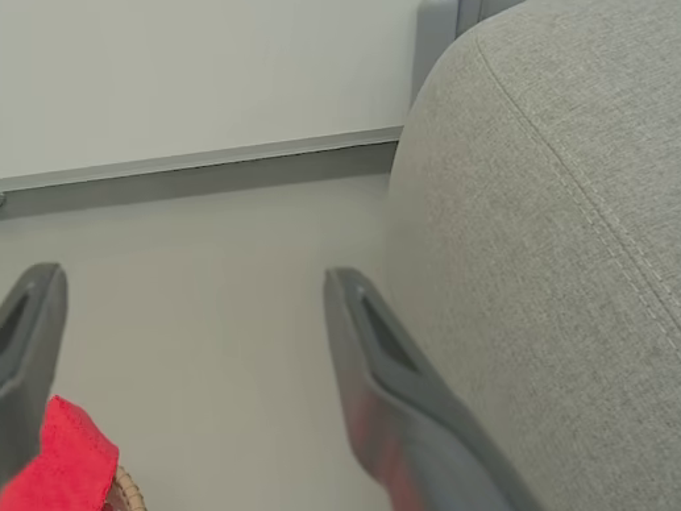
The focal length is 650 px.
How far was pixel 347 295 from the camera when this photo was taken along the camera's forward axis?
10.3 cm

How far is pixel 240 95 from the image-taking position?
722mm

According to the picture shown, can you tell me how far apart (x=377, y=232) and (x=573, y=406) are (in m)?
0.50

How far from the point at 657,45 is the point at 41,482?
40.9cm

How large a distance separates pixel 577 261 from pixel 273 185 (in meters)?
0.57

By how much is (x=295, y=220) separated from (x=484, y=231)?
447 mm

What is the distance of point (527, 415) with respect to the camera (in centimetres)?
31.5

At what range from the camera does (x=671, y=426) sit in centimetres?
25.5

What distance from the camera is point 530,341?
12.47 inches

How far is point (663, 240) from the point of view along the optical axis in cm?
28.8

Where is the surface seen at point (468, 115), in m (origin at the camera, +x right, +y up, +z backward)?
(0.071, 0.081, -0.401)

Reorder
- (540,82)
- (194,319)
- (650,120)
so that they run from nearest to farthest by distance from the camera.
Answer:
(650,120)
(540,82)
(194,319)

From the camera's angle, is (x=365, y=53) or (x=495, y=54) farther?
(x=365, y=53)

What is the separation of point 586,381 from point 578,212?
0.07 meters

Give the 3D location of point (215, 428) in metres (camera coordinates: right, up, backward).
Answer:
(-0.113, -0.159, -0.590)

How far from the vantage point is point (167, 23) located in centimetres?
64.6

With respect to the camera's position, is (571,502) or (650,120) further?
(650,120)

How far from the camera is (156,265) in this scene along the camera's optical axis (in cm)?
73.6

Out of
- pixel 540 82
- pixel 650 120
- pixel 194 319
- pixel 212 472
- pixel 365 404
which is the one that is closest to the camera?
pixel 365 404

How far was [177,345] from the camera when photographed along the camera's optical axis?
655 mm

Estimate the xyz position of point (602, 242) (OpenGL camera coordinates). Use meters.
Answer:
(0.105, 0.006, -0.302)

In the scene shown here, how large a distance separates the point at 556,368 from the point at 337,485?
0.31m

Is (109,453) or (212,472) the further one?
(212,472)
